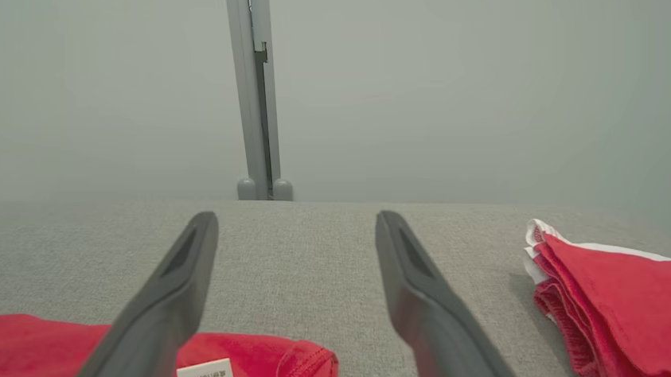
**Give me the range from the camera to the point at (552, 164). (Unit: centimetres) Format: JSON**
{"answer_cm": 76.4}

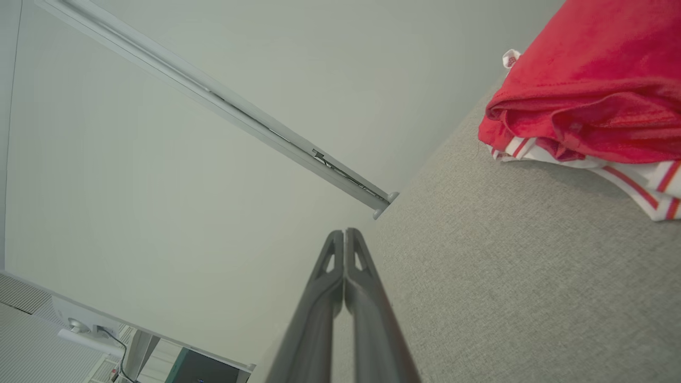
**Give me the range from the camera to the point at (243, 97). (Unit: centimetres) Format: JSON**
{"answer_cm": 66.9}

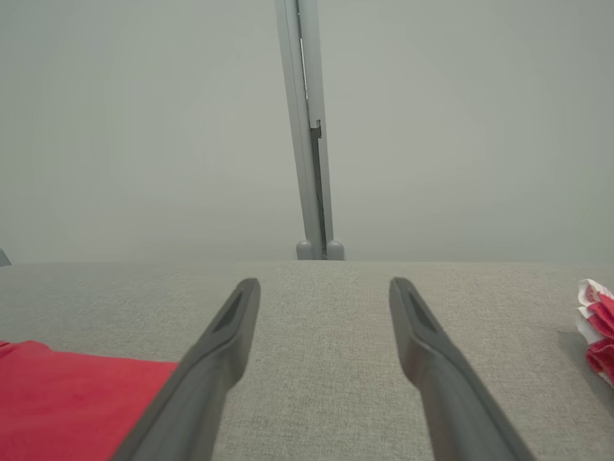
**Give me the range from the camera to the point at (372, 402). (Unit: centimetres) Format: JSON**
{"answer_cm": 21.2}

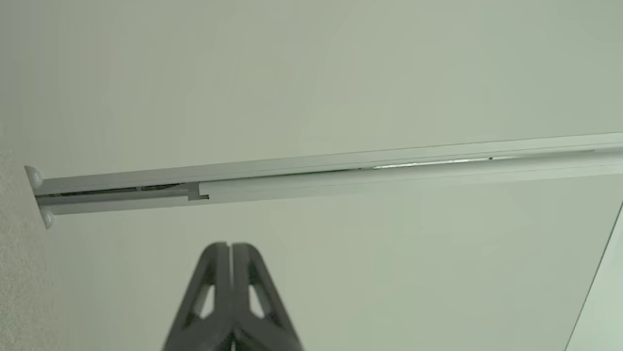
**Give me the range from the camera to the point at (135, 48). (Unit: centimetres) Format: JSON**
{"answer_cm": 64.0}

